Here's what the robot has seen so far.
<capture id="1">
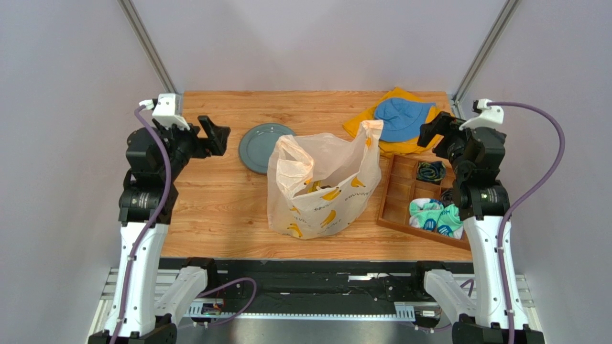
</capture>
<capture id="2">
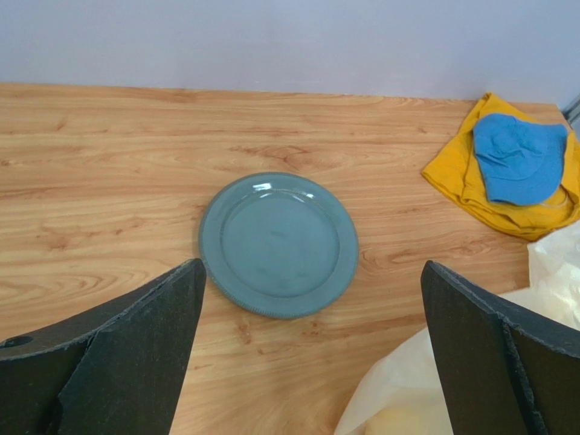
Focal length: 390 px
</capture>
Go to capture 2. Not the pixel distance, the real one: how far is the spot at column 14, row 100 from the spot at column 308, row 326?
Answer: 0.539 m
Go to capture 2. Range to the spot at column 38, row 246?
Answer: 0.499 m
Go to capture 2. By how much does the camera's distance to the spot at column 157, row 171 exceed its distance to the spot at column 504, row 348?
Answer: 0.504 m
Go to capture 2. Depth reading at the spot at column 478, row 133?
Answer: 0.729 m
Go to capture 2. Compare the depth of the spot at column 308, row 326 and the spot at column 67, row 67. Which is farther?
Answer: the spot at column 67, row 67
